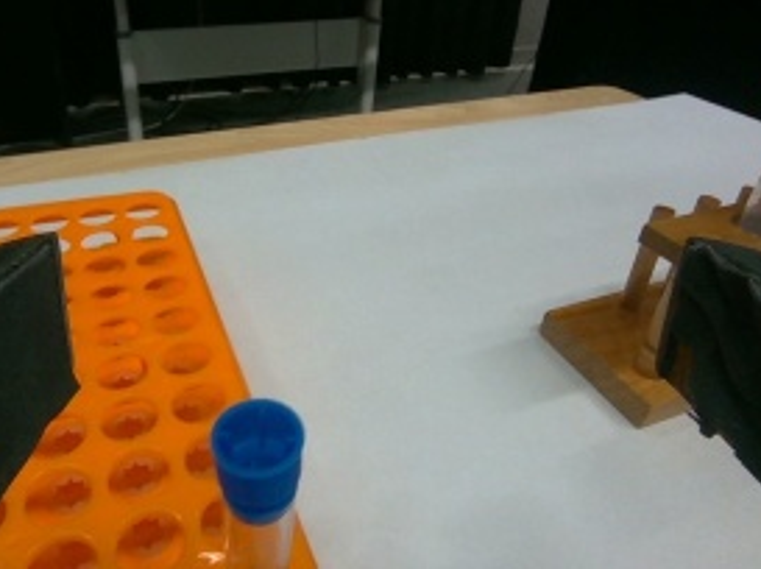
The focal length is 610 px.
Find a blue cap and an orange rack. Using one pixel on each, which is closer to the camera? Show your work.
Blue cap: at (260, 436), depth ≈ 10.8 cm
Orange rack: at (112, 503), depth ≈ 17.1 cm
Compare the depths: 10.8 < 17.1
Closer: blue cap
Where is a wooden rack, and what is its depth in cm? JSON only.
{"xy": [600, 330], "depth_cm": 29.5}
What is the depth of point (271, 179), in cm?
44.7
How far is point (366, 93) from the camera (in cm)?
195.3
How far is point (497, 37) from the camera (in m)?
2.635
